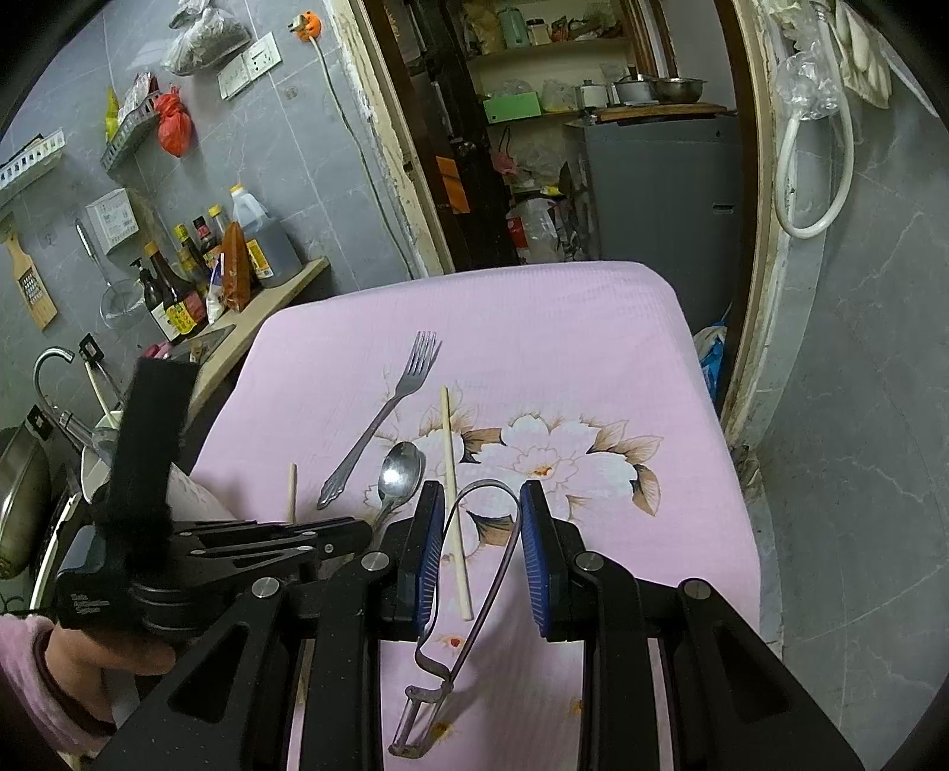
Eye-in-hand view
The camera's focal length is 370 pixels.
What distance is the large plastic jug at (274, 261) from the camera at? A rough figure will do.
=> 64 cm.
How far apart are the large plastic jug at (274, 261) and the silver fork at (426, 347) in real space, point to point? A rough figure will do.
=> 53 cm.
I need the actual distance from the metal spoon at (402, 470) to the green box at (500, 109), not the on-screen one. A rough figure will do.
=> 170 cm.
